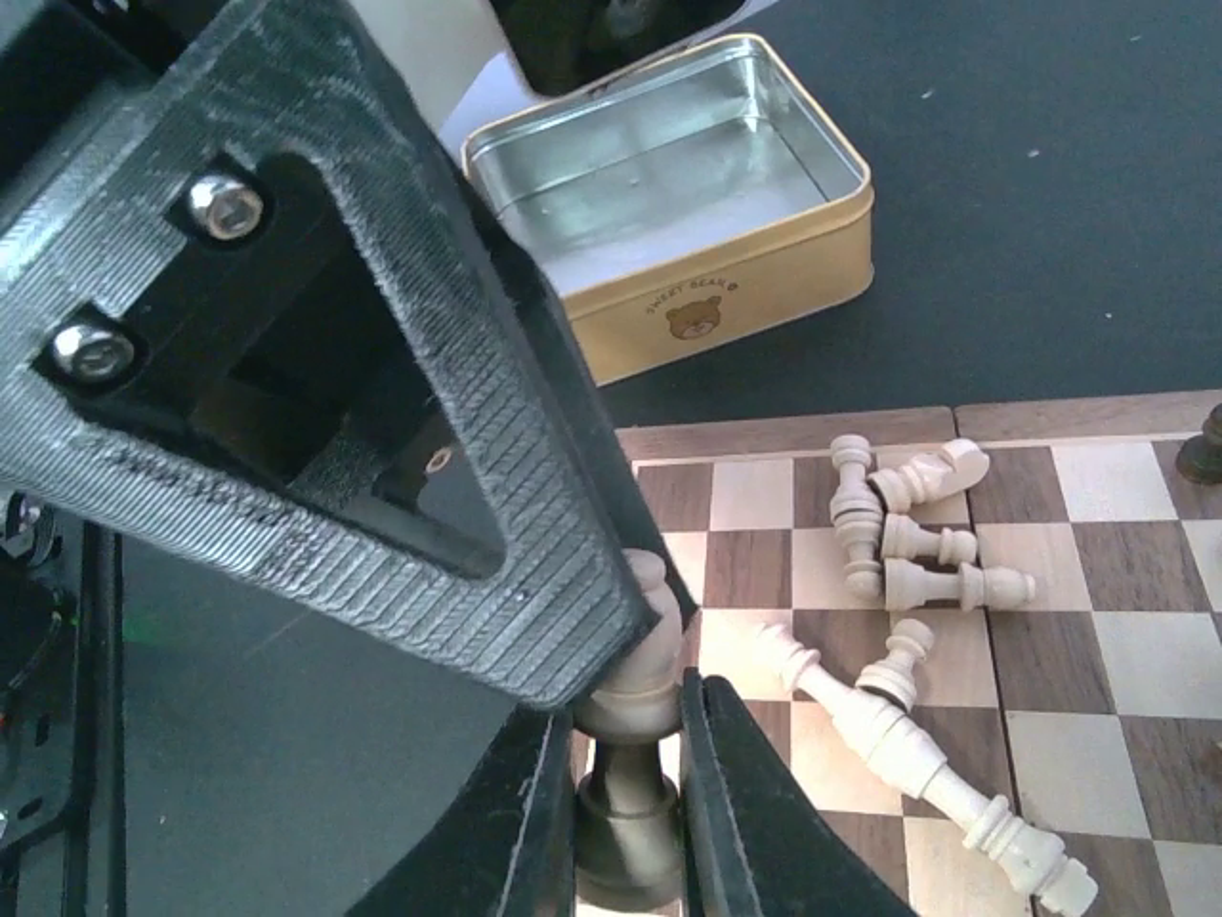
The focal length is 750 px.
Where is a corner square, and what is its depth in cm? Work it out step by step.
Pixel: (1075, 778)
Edges: (1075, 830), (1080, 715)
Apparent size = sqrt((1080 - 1075)**2 + (830 - 715)**2) = 115 px
Real size ~ 3.0 cm
Distance from the camera = focal length * real size / apparent size = 750 * 3.0 / 115 = 19.6 cm
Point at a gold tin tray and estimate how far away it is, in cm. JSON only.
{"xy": [690, 199], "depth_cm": 44.2}
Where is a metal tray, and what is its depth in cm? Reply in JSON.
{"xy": [707, 148], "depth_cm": 46.4}
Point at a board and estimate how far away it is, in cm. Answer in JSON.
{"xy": [1075, 705], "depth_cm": 20.5}
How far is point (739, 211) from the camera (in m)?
0.422
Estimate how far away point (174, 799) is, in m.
0.296
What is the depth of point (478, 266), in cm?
7.9
